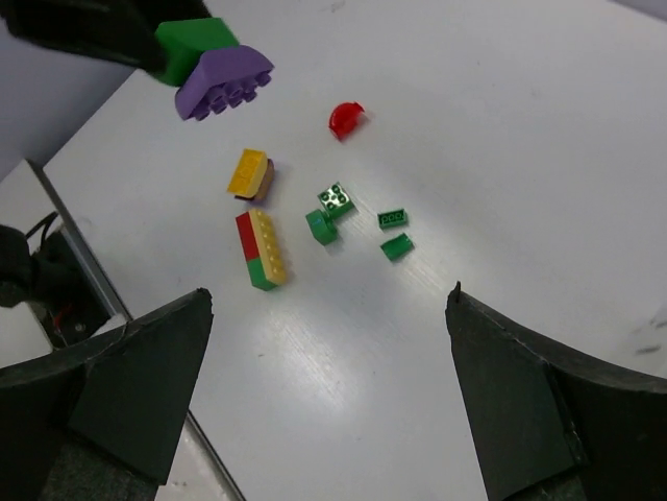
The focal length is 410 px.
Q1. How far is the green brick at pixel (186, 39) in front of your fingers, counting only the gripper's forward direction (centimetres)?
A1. approximately 13.7 centimetres

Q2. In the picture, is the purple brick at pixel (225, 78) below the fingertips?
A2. no

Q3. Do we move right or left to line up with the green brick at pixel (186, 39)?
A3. left

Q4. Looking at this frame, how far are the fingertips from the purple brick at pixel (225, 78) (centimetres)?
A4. approximately 14.4 centimetres

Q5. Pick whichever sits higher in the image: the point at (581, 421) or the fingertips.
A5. the fingertips

